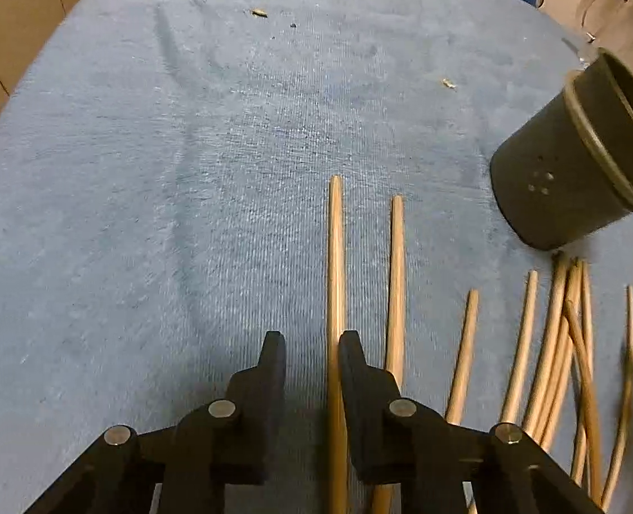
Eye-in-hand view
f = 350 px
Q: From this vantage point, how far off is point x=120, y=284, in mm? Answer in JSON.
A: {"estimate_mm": 126}
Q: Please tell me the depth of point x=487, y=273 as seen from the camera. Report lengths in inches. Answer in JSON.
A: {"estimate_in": 6}
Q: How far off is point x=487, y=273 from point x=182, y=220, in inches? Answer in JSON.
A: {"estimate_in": 6}
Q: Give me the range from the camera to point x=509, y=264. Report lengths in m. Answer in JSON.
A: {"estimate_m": 0.17}
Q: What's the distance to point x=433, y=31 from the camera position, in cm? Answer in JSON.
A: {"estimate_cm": 23}
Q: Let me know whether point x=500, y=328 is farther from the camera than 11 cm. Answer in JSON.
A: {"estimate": true}
